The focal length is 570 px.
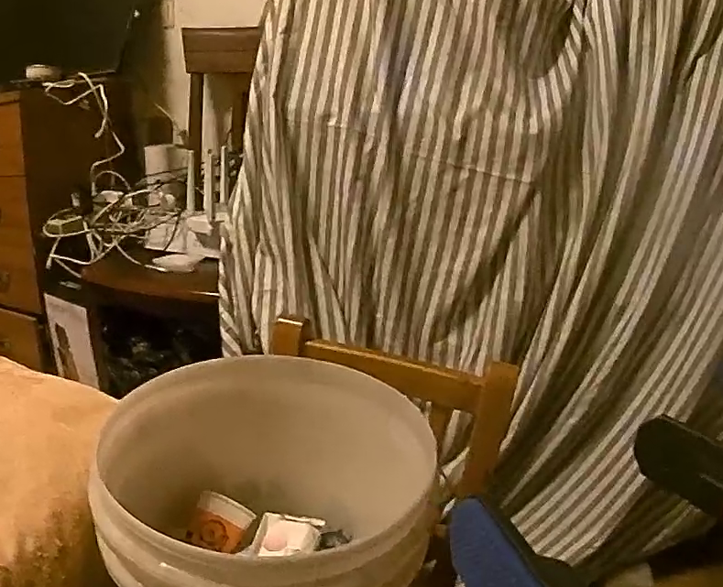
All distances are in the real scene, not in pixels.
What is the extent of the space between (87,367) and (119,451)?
0.970 metres

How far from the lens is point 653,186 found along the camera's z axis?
760mm

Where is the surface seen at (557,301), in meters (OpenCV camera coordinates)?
(0.291, 0.007, 0.792)

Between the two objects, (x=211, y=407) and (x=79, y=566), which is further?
(x=211, y=407)

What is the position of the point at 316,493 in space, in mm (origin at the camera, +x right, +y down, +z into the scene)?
(-38, 188, 506)

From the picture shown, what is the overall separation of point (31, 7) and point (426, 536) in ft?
5.776

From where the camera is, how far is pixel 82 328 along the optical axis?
1.174 meters

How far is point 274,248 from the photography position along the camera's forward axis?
88.6cm

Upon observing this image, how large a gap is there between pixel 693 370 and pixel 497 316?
0.328 m

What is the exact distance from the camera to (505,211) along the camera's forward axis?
2.590 ft

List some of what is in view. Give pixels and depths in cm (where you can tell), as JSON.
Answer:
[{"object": "cup", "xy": [218, 521], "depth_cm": 45.5}, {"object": "small box", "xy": [287, 535], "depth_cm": 46.7}, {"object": "small wooden chair", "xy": [410, 379]}, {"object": "striped sheet", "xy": [566, 205], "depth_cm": 80.4}]

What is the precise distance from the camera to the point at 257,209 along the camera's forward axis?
91.0 centimetres

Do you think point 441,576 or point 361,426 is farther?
point 441,576

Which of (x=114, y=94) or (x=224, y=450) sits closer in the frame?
(x=224, y=450)

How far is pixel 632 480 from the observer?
0.770 metres

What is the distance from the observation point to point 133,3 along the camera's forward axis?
4.076 feet

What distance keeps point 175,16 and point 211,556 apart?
1454mm

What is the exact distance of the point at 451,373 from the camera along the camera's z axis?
0.530m
